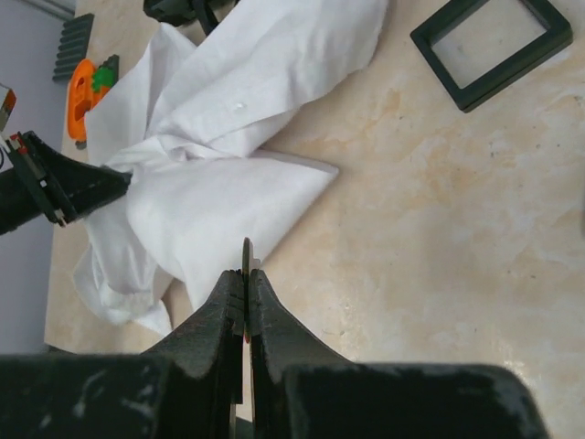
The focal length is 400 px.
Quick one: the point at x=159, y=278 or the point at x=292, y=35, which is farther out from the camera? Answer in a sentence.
That would be the point at x=159, y=278.
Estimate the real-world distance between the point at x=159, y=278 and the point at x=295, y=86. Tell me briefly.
Around 0.256 m.
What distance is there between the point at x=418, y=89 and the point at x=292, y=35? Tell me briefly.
About 0.106 m apart.
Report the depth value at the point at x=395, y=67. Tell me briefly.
Maybe 0.324 m.
